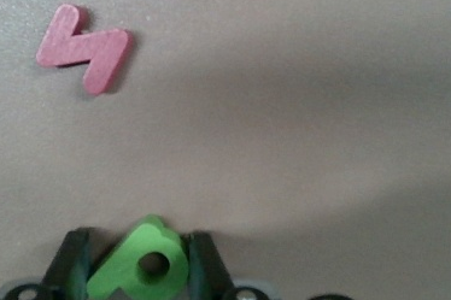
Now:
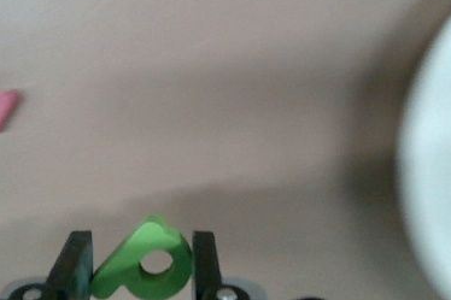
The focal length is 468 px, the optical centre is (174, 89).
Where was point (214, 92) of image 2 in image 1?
[415, 8]
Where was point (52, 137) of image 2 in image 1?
[183, 94]
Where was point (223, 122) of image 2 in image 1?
[432, 52]
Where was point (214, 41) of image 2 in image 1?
out of view
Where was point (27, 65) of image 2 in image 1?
out of view
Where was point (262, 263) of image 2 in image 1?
out of view
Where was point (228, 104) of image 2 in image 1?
[438, 24]
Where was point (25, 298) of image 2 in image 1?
on the gripper
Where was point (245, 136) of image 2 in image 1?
out of view
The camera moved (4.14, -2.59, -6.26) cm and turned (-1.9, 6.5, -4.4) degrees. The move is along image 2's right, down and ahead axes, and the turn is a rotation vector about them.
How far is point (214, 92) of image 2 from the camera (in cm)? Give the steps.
Match in image 1: (415, 8)
Lens distortion: small
With the camera's turn undone = (415, 8) rotated by (1.9, -6.5, 4.4) degrees = (358, 12)
Shift in x = 358 - 214 = 144 px
Pixels from centre = 358 - 174 = 184 px
Depth = (focal length * move right - pixels from centre * move ahead) / shift = (468 * 4.14 - 184 * (-6.26)) / 144 = (1937.52 - (-1151.84)) / 144 = 3089.36 / 144 = 21.5 cm
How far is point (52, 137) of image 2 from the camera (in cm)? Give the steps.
Match in image 1: (183, 94)
Lens distortion: small
With the camera's turn undone = (183, 94) rotated by (1.9, -6.5, 4.4) degrees = (130, 77)
Shift in x = 130 - 52 = 78 px
Pixels from centre = 130 - 174 = -44 px
Depth = (focal length * move right - pixels from centre * move ahead) / shift = (468 * 4.14 - (-44) * (-6.26)) / 78 = (1937.52 - 275.44) / 78 = 1662.08 / 78 = 21.3 cm
